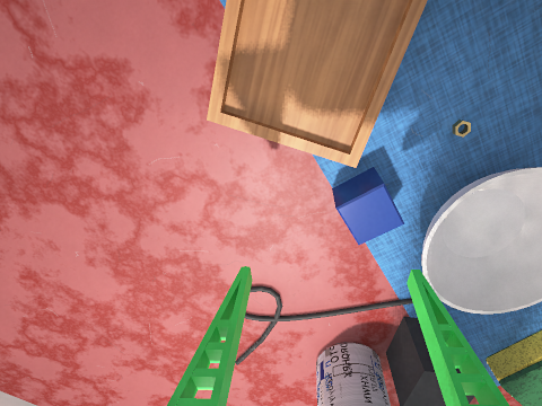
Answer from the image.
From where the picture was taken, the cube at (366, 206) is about 173 mm away.
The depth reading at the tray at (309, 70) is 171 mm.
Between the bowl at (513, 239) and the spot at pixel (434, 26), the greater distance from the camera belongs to the bowl at (513, 239).
